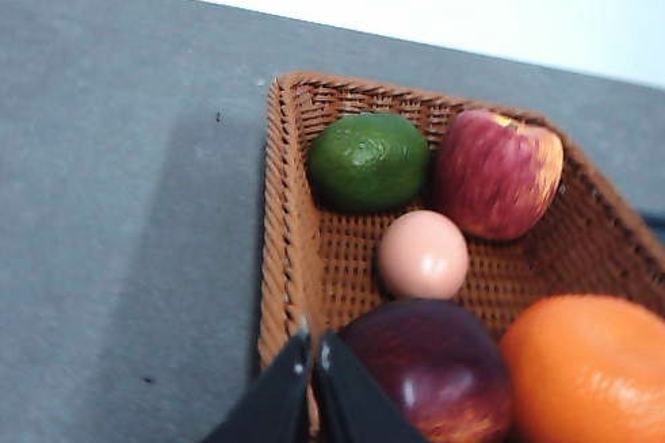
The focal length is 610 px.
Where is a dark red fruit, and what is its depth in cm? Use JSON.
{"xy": [442, 374], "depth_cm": 19.6}
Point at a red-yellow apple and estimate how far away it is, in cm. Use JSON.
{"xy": [500, 172], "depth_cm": 33.5}
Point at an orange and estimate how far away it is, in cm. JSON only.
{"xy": [607, 389], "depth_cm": 21.1}
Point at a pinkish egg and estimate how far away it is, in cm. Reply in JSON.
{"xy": [423, 254], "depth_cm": 28.7}
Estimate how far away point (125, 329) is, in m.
0.273
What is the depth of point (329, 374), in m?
0.106
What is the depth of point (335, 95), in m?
0.401
